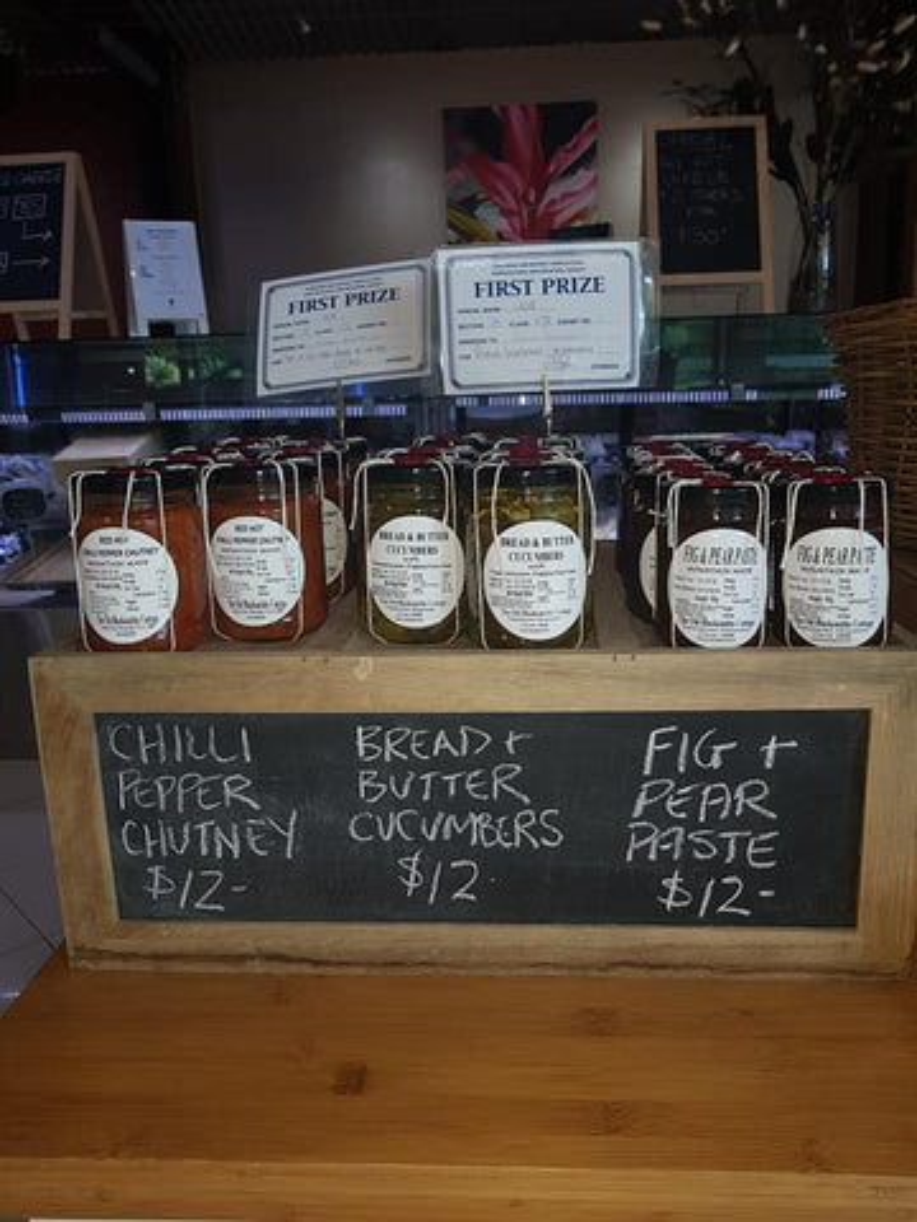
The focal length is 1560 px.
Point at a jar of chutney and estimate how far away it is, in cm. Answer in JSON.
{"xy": [138, 558], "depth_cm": 93.1}
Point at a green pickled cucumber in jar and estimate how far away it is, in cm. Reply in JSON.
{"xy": [411, 551], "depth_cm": 93.9}
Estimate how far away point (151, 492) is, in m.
0.928
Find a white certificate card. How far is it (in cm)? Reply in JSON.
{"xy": [541, 316], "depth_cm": 107.5}
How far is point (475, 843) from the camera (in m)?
0.972
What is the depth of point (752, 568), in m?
0.918
